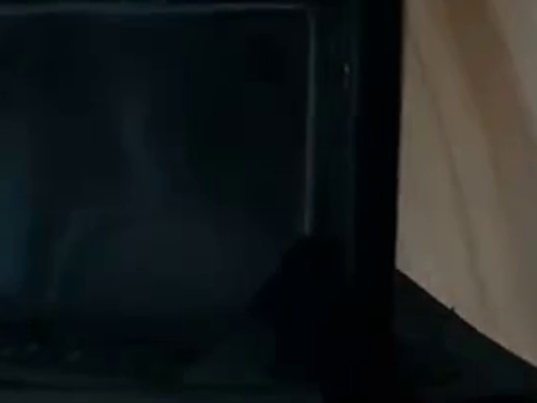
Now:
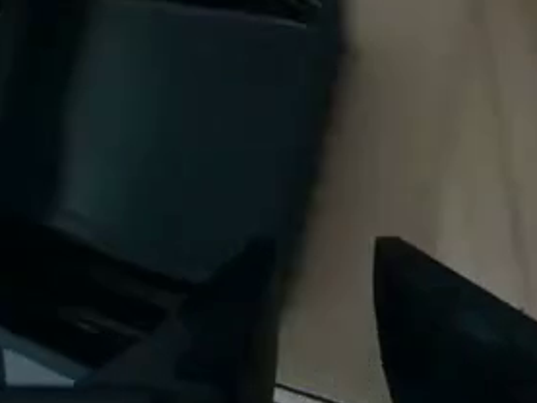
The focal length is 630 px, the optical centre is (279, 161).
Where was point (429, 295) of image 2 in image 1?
on the gripper
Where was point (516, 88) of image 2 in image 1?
[462, 131]
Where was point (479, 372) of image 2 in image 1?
on the gripper
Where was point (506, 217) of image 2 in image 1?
[465, 240]
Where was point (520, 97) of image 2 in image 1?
[466, 138]
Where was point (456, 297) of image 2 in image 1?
on the gripper
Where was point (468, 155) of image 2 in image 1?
[428, 191]
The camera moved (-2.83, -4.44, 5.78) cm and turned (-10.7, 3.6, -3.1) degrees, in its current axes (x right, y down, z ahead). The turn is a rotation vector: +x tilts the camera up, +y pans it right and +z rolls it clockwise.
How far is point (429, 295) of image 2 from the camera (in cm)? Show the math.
In image 1: it moves with the camera, so can't triangulate
Estimated depth: about 8.1 cm
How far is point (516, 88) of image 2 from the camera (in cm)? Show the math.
In image 1: (462, 131)
Lens distortion: small
With the camera's turn undone = (462, 131) rotated by (10.7, -3.6, 3.1) degrees = (428, 21)
Disparity in x = 428 - 516 = -88 px
Pixels from centre = 428 - 279 = 149 px
Depth = (focal length * move right - pixels from centre * move ahead) / disparity = (630 * (-2.83) - 149 * 5.78) / (-88) = (-1782.9 - 861.22) / (-88) = -2644.12 / (-88) = 30.0 cm
